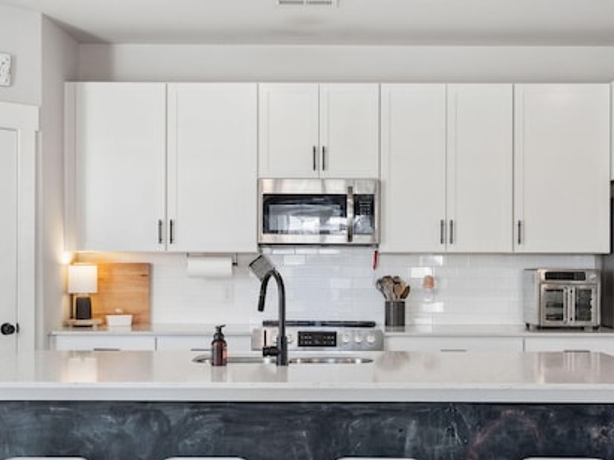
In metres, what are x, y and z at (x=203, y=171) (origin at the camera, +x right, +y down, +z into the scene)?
(-0.63, -0.36, 4.79)

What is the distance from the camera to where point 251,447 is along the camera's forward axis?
273 cm

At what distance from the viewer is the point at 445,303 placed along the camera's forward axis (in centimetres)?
505

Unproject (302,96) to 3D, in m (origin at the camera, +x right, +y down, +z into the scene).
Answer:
(-0.03, -0.82, 4.78)

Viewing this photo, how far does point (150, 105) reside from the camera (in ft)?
15.8

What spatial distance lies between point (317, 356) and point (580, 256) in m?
2.13

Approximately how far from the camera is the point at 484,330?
4.65 metres

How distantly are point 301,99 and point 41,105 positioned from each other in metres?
1.50

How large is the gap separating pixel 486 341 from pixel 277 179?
1.58 meters

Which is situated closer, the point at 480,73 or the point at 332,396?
the point at 332,396

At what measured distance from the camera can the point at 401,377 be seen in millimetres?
2667

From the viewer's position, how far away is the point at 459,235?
15.4 feet

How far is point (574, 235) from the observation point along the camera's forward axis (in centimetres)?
466

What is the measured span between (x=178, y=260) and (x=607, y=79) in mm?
3024

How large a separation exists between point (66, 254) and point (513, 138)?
2.85m

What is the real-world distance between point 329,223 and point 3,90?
6.47 ft

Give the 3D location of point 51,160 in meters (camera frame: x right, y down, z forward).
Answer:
(-1.49, -0.40, 4.63)

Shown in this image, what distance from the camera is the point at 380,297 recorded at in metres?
5.05

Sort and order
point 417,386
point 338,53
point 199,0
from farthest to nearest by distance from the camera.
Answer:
point 338,53 > point 199,0 > point 417,386

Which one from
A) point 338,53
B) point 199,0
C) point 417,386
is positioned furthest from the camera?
point 338,53

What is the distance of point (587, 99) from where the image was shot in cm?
468

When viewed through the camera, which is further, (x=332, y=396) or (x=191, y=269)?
(x=191, y=269)

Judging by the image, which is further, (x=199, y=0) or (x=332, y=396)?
(x=199, y=0)
